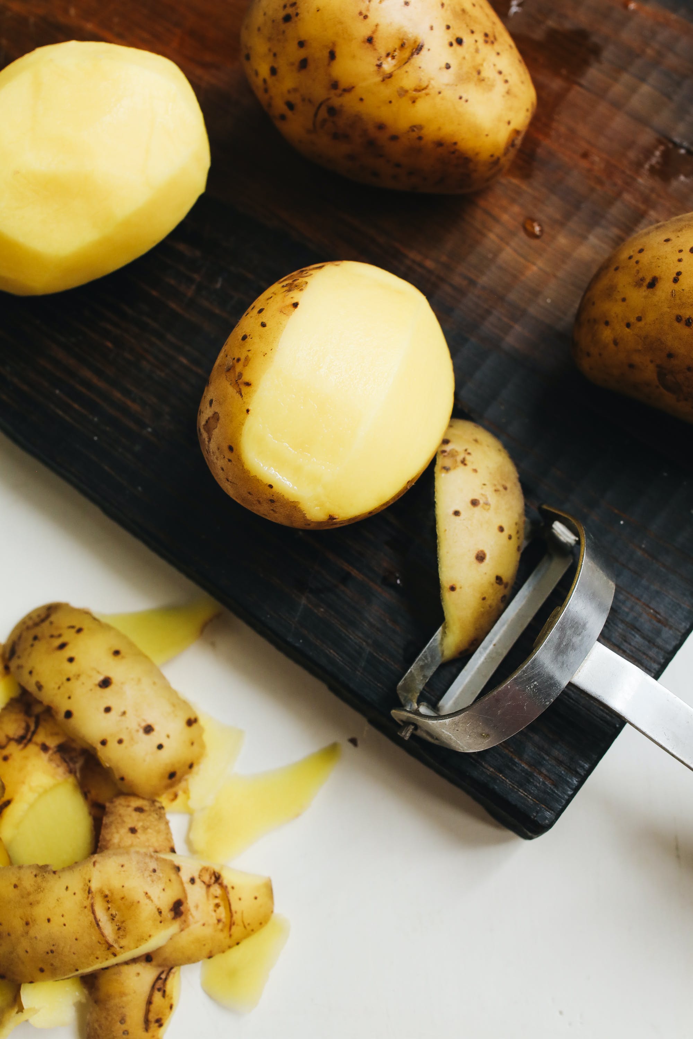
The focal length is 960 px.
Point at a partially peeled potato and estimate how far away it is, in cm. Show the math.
Location: (327, 396)
Endpoints: (251, 508), (406, 282)
Span in pixels = sqrt((406 - 251)^2 + (508 - 282)^2) = 274 px
Actual span ≈ 7.6 cm
Depth = focal length * actual span / span in pixels = 960 * 7.6 / 274 = 26.6 cm
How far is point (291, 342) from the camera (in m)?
0.26
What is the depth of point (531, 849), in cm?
31.8
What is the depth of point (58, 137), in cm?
28.8
